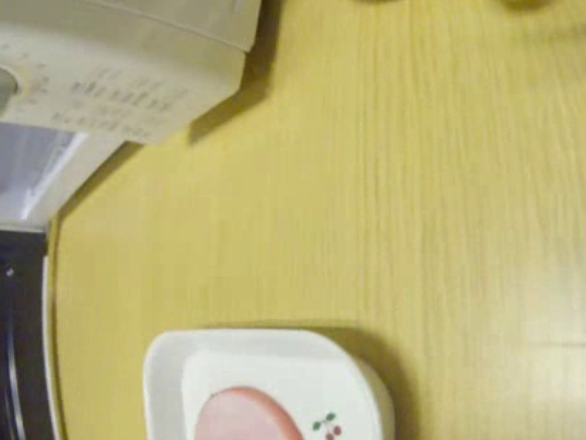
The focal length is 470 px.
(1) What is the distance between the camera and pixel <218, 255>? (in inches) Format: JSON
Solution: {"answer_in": 8.9}
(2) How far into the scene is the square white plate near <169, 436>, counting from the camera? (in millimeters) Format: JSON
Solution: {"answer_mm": 209}
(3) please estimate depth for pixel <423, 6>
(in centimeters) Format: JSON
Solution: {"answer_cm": 16.3}
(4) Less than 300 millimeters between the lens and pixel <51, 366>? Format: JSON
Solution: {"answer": false}
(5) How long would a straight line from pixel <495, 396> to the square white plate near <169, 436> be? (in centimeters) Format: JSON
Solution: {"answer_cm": 17.5}
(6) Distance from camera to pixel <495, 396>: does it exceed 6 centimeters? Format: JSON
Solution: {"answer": true}
